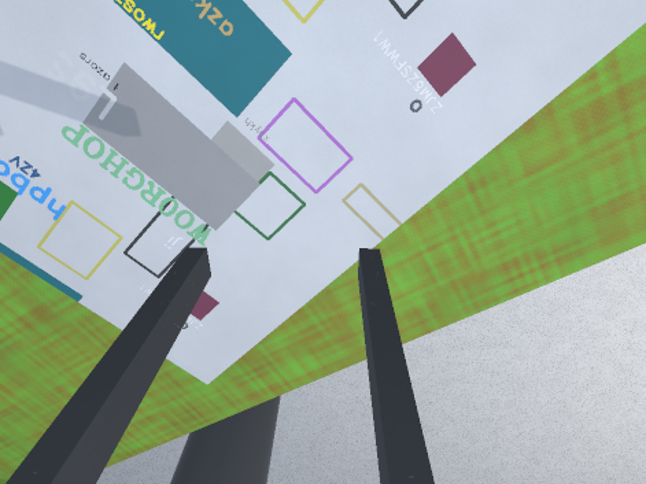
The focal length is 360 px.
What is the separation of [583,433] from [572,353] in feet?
1.693

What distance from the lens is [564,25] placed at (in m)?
0.144

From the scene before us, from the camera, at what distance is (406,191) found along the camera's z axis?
0.177m

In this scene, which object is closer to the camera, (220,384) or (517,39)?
(517,39)

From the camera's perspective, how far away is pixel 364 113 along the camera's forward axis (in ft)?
0.529

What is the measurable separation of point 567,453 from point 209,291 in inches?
84.32

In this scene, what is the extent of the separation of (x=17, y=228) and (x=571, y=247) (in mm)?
290

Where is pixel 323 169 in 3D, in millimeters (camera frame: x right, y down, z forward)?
(0, -35, 174)

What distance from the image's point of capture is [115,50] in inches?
6.02

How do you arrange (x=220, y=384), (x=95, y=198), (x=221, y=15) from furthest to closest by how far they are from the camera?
1. (x=220, y=384)
2. (x=95, y=198)
3. (x=221, y=15)

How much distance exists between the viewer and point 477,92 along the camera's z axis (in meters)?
0.156

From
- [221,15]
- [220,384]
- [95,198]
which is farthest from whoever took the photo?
[220,384]

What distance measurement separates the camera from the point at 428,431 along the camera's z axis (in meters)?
1.650

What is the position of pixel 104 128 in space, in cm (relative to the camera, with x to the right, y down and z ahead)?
(-10.0, -5.2, 16.8)

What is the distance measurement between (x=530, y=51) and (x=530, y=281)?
117 mm

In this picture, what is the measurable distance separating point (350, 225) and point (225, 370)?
0.421ft

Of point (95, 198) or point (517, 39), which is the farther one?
point (95, 198)

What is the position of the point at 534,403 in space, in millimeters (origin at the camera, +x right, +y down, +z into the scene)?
(904, 692, 1554)

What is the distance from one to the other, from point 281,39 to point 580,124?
137 millimetres

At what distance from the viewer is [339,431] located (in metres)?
1.665

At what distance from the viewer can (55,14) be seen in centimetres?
14.8

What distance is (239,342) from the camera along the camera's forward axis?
224mm
